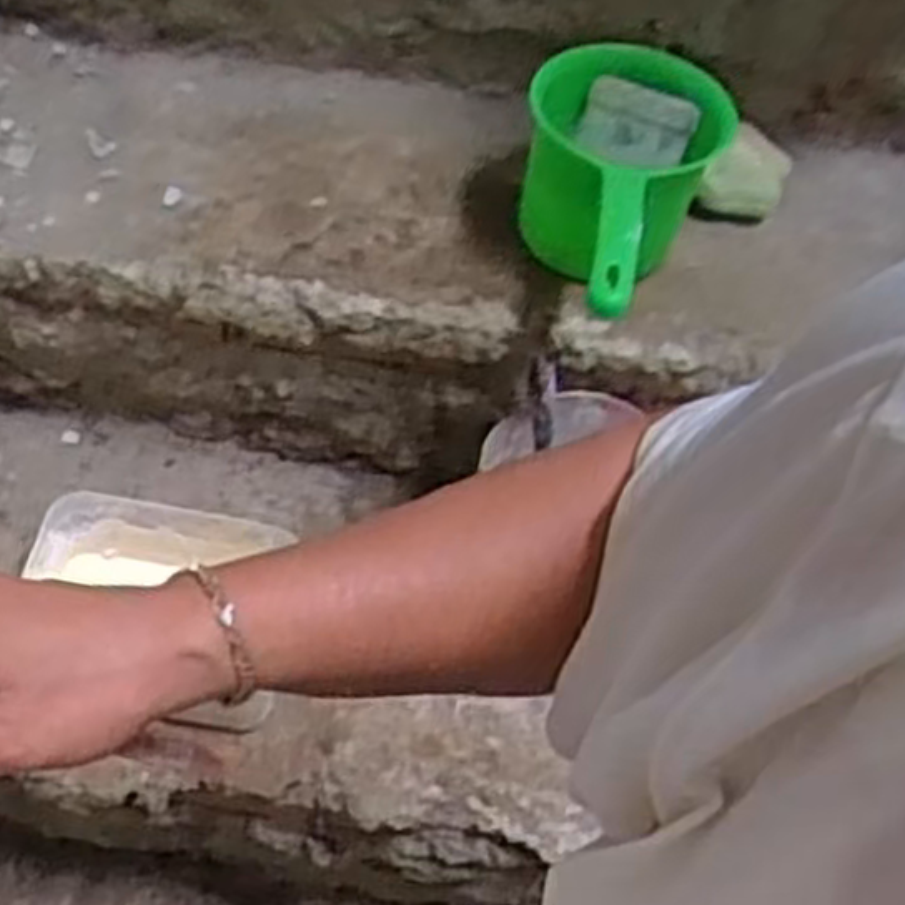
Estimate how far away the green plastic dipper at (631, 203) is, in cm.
90.7
